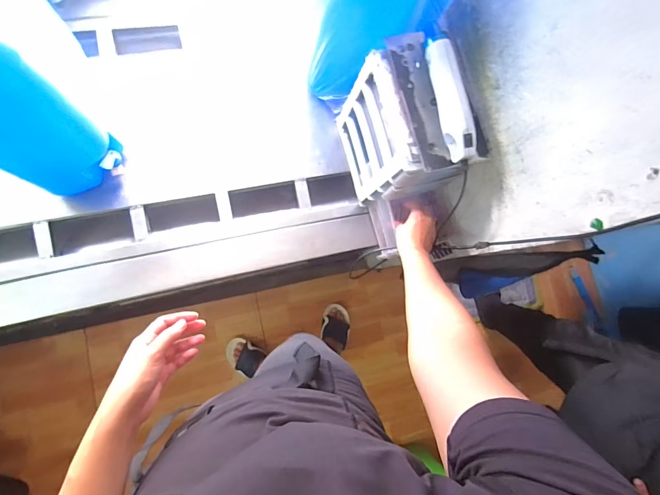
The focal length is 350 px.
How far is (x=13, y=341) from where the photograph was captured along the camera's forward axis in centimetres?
112.6

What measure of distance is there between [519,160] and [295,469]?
0.508 m

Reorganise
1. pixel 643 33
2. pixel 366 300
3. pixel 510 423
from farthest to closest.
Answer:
pixel 366 300, pixel 643 33, pixel 510 423

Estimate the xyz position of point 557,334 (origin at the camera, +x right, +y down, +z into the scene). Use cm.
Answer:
(60.3, 23.0, 92.1)

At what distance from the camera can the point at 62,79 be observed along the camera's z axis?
65.1cm

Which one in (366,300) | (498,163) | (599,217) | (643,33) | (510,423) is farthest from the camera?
(366,300)

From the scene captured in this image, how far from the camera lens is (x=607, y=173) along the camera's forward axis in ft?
1.312

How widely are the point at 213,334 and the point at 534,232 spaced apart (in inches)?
43.30

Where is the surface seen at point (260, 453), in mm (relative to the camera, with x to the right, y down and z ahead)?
(-48, 142, 239)

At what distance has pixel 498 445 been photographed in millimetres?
227

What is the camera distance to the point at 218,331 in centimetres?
127.3

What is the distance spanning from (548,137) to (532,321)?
0.923m

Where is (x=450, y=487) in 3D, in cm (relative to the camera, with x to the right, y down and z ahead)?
(7.3, 14.5, 21.0)

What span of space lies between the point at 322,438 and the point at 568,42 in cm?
50.3

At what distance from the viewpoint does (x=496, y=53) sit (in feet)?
1.705

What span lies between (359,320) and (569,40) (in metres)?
1.164

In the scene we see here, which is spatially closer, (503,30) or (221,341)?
(503,30)

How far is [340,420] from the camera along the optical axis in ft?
1.202

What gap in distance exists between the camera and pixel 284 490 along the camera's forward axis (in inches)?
8.08

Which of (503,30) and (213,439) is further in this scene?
(503,30)

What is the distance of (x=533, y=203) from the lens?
51.3cm

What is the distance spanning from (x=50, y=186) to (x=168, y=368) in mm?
422

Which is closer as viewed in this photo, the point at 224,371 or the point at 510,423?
the point at 510,423
